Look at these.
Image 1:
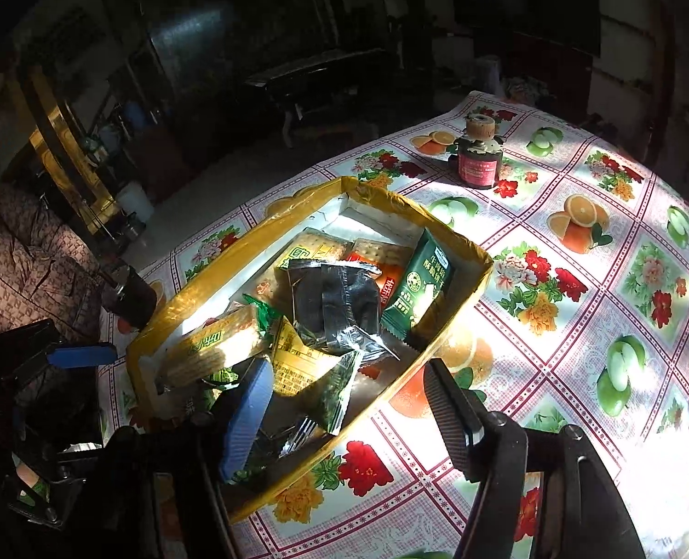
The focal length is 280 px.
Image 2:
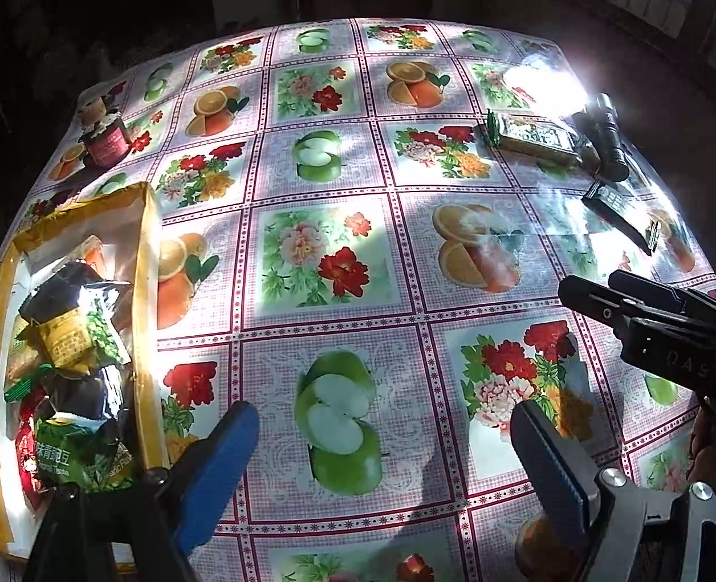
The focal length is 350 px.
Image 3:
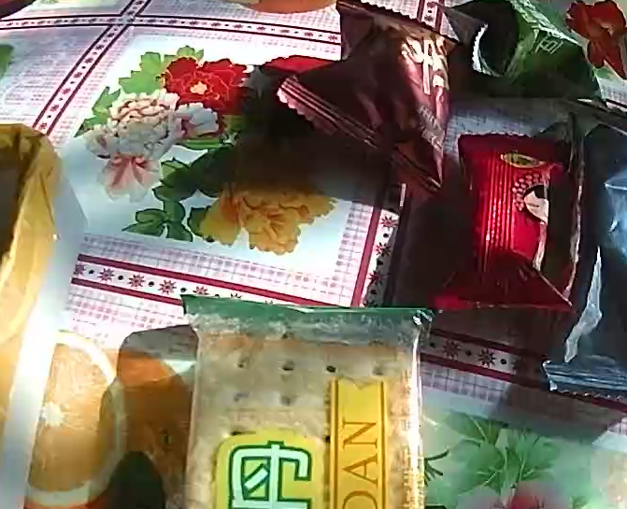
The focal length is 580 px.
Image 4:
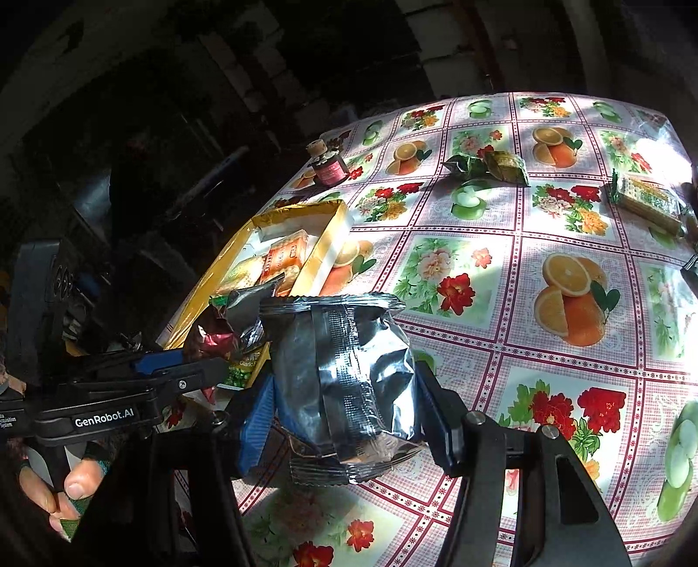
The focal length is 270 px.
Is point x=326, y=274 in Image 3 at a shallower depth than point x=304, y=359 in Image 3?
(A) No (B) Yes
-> A
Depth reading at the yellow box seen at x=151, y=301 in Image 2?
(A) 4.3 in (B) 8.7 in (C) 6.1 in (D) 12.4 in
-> B
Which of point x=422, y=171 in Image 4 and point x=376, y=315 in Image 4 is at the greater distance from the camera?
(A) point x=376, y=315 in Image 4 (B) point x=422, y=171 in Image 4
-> B
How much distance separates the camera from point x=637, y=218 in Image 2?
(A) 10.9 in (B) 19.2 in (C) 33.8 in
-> A
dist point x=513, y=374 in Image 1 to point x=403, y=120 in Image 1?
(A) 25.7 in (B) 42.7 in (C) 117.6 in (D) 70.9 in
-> D
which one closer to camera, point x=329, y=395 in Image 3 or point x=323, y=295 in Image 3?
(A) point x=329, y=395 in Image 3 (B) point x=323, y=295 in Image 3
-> A
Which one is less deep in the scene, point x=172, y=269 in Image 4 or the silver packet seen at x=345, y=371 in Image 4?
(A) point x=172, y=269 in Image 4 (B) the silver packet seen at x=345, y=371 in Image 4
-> B
